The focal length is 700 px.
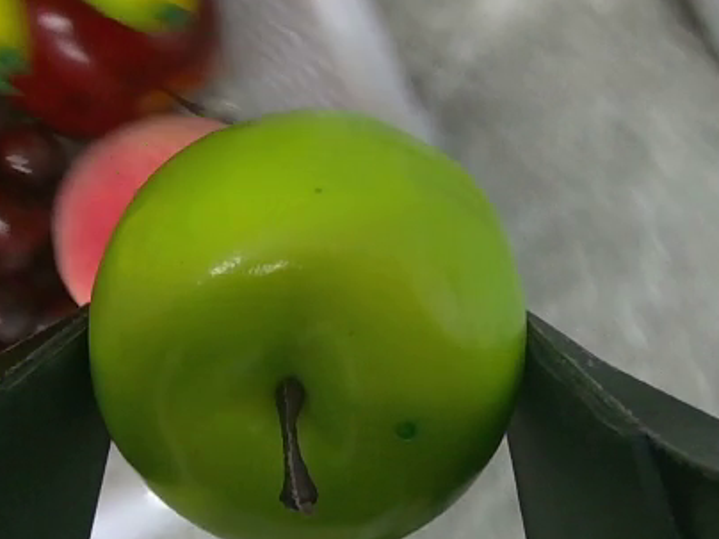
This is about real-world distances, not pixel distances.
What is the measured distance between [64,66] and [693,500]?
188 millimetres

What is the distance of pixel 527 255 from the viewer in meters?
0.30

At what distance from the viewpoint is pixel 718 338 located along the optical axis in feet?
1.07

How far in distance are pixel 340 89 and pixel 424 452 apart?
10.3 centimetres

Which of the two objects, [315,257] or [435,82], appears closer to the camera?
[315,257]

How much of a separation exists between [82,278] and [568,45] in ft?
0.69

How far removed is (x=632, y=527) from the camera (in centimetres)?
8.4

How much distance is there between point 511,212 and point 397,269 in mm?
206

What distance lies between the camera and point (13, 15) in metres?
0.11

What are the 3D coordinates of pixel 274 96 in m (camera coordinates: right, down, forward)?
(-0.028, -0.057, 0.228)

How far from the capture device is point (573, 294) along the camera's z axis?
0.31 m

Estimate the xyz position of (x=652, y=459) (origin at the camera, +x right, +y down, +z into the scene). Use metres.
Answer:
(0.032, 0.021, 0.078)

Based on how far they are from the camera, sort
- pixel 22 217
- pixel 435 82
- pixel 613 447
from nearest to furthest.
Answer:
pixel 613 447 < pixel 22 217 < pixel 435 82

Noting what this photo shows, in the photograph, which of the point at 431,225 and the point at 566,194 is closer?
the point at 431,225

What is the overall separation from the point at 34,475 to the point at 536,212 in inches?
9.46

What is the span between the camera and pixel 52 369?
10.8cm

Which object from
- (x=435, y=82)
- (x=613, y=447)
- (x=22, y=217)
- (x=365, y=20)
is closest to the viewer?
(x=613, y=447)

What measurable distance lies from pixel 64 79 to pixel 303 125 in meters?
0.12

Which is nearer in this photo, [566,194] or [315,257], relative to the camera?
[315,257]

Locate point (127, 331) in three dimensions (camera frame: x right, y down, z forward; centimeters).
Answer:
(-3.6, 1.0, 10.7)

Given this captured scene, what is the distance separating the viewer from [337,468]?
11.4cm

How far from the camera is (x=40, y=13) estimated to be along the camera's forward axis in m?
0.19

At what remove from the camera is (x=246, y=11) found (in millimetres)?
208
